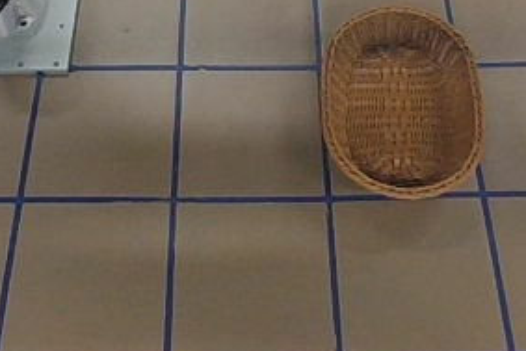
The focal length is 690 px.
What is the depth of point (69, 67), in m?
1.180
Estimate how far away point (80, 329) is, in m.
0.970
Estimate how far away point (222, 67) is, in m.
1.179
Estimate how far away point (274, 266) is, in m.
1.010
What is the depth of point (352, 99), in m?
1.130
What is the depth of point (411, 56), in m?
1.168
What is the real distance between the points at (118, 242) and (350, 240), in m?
0.349
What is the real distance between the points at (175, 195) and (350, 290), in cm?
29.8
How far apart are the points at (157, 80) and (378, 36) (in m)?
0.387
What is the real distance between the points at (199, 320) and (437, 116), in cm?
49.3
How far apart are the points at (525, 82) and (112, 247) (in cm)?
72.8
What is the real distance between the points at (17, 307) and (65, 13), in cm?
51.2
